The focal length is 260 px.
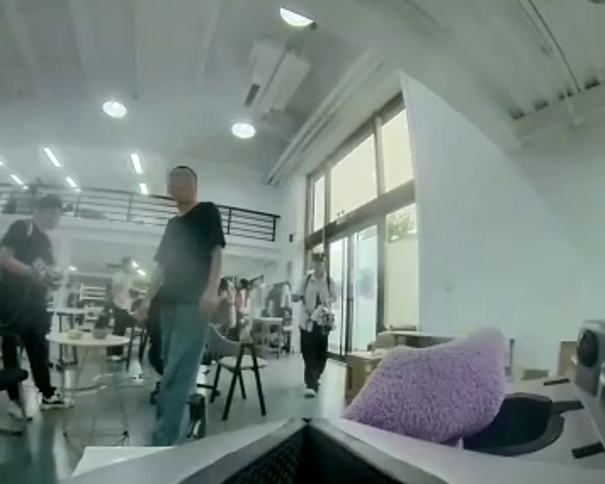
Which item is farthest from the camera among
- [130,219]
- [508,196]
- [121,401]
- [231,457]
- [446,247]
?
[130,219]

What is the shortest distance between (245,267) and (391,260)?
139.14 inches

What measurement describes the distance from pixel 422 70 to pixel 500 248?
1556 mm

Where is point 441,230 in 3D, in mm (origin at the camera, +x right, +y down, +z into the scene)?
(1434, -163, 2528)

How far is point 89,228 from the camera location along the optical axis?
14.727 feet

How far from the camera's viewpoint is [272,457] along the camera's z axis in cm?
6.5

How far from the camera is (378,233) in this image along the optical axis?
385.9cm

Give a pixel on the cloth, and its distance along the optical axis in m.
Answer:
(432, 388), 0.090 m

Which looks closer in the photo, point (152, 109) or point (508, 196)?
point (508, 196)

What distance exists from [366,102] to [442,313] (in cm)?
364.5

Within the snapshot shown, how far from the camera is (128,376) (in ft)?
7.545

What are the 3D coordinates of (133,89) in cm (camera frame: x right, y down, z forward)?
(-294.9, -286.9, 395.1)

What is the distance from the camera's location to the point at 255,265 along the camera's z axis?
6.008 m

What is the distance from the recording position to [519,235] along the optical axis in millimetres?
1823

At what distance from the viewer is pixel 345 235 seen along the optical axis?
4571 mm

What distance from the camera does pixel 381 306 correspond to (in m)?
3.465

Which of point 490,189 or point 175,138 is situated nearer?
point 490,189

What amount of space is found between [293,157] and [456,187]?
155.25 inches
